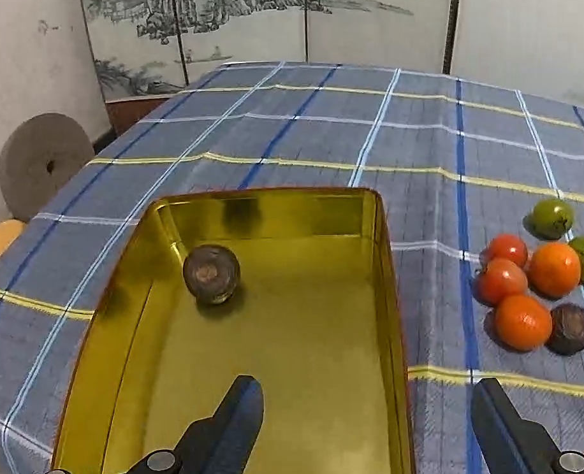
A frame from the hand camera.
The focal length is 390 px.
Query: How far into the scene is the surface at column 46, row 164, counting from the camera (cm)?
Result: 134.2
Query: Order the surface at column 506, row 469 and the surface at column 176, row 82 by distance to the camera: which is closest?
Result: surface at column 506, row 469
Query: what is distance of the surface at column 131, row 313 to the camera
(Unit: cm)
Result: 25.5
